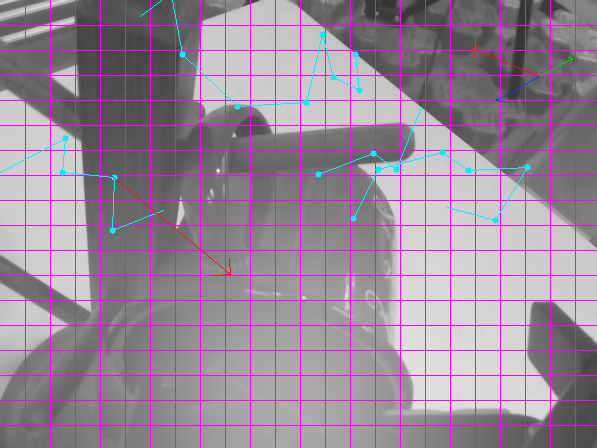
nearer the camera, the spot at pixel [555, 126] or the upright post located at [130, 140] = upright post located at [130, 140]
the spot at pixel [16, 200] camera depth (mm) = 450
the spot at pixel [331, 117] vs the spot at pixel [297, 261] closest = spot at pixel [297, 261]
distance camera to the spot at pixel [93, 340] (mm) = 177
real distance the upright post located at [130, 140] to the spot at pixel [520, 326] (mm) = 440
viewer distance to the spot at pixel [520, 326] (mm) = 494
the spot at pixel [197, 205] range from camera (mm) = 142
